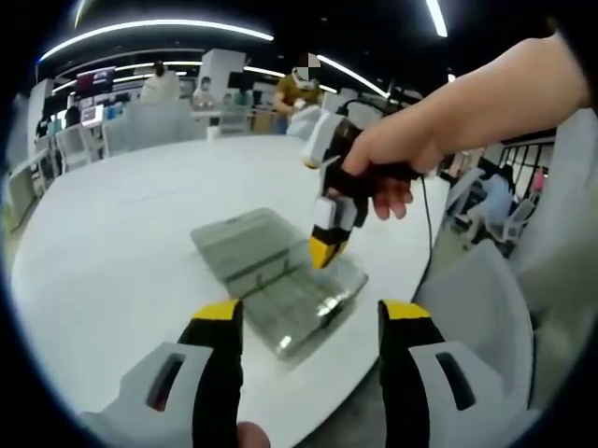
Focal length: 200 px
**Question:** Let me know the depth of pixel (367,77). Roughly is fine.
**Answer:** About 398 cm.

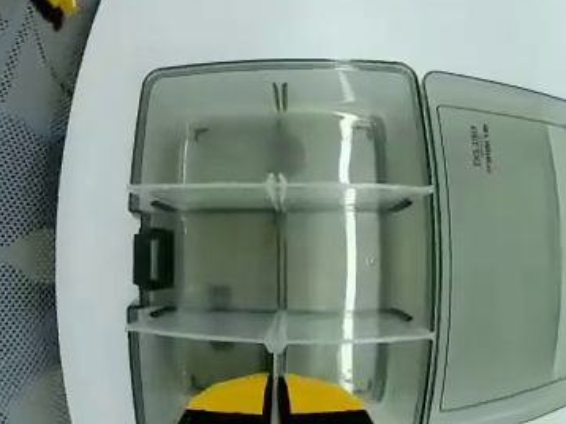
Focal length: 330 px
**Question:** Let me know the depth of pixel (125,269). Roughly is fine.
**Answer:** About 16 cm.

